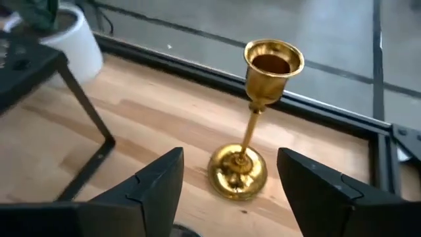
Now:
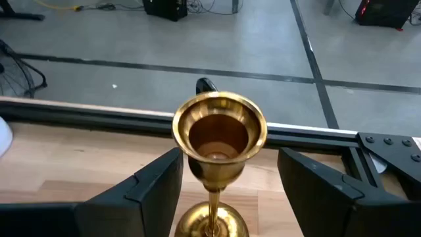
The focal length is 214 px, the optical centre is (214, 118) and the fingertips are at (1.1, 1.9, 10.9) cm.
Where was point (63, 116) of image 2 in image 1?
[141, 55]
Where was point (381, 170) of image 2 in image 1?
[403, 159]
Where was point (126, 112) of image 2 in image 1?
[188, 62]
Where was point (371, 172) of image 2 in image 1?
[392, 159]
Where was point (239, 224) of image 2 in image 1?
[262, 165]
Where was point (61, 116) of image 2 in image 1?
[139, 55]
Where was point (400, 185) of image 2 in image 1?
[418, 178]
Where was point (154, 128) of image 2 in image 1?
[208, 78]
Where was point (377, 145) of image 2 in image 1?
[407, 138]
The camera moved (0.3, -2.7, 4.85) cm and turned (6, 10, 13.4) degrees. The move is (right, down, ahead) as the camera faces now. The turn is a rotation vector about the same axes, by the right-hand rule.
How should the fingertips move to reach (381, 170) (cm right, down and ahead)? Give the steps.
Same point in image 1: (403, 159)
Lens distortion: small
With the camera's turn undone = (403, 159) rotated by (-6, -10, -13.4) degrees = (353, 140)
Parallax in y = 140 - 170 = -30 px
Pixels from centre = 140 - 118 = 22 px
Depth = (focal length * move down - pixels from centre * move ahead) / parallax = (214 * (-2.7) - 22 * 4.85) / (-30) = (-577.8 - 106.7) / (-30) = -684.5 / (-30) = 22.8 cm
Right of the camera: about 18.0 cm
Down from the camera: about 5.6 cm
From the fingertips = (right, down, depth) - fingertips = (18.0, 5.6, 22.8) - (1.1, 1.9, 10.9) = (16.9, 3.7, 11.9) cm
If I closed now, would that point be between the fingertips? no
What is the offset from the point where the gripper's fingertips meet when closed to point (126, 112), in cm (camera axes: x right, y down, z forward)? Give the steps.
Same point in image 1: (188, 62)
Lens distortion: small
With the camera's turn undone = (188, 62) rotated by (-6, -10, -13.4) degrees = (140, 95)
Parallax in y = 95 - 112 = -17 px
Pixels from centre = 95 - 118 = -23 px
Depth = (focal length * move down - pixels from centre * move ahead) / parallax = (214 * (-2.7) - (-23) * 4.85) / (-17) = (-577.8 - (-111.55)) / (-17) = -466.25 / (-17) = 27.4 cm
Right of the camera = (x - centre x) * depth / focal length = (126 - 214) * 27.4 / 214 = -11.3 cm
Down from the camera = (y - centre y) * depth / focal length = (112 - 118) * 27.4 / 214 = -0.8 cm
From the fingertips = (right, down, depth) - fingertips = (-11.3, -0.8, 27.4) - (1.1, 1.9, 10.9) = (-12.4, -2.7, 16.5) cm
If I closed now, would that point be between the fingertips? no
